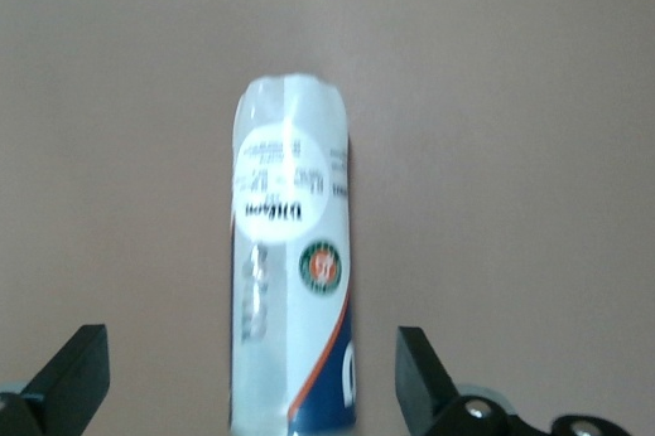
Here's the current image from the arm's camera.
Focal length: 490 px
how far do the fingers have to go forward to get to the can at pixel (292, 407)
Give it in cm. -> 9.1 cm
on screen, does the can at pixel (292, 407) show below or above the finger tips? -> Below
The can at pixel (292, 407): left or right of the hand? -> Right
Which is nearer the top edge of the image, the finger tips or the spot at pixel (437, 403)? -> The finger tips
